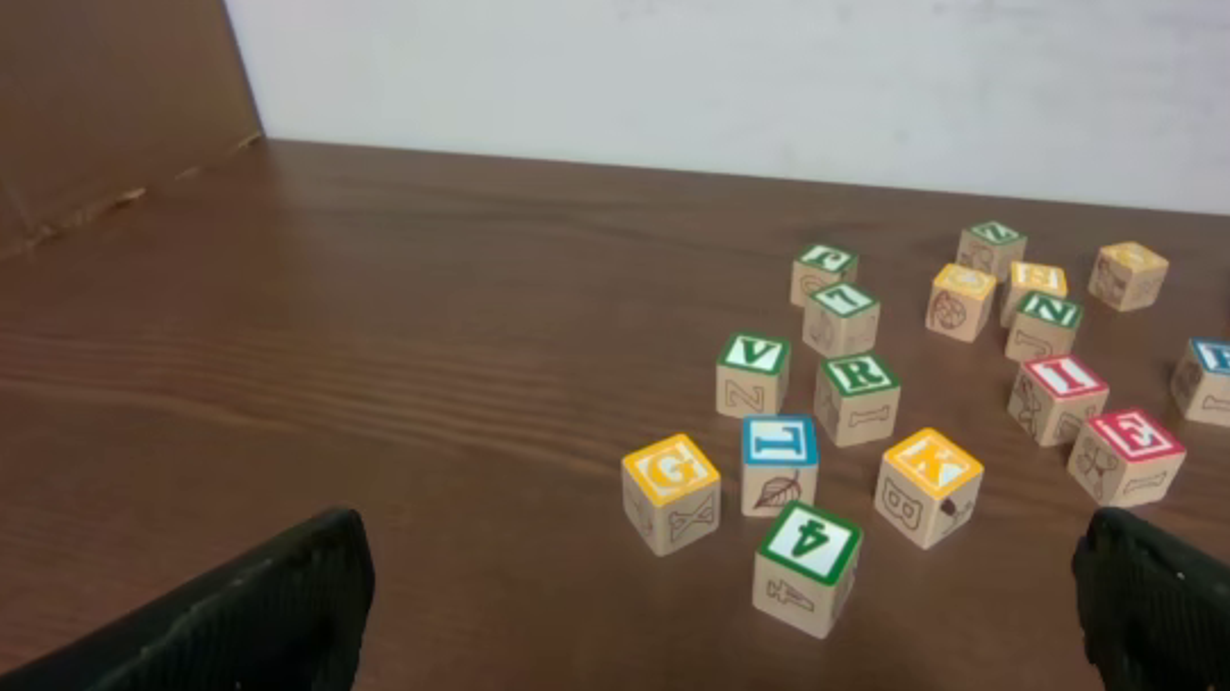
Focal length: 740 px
the spot where the block at (931,473) is: what camera-relative move (left/right, up/down, forward/back) gets the cube at (805,562) there? Roughly is fine.

Right: 5 cm / up: 2 cm / forward: 4 cm.

Is the block at (931,473) under 6 cm wide? (Y/N)

Y.

Based on the photo, is the cube at (805,562) too wide to grip with fingers that open to 6 cm? (Y/N)

N.

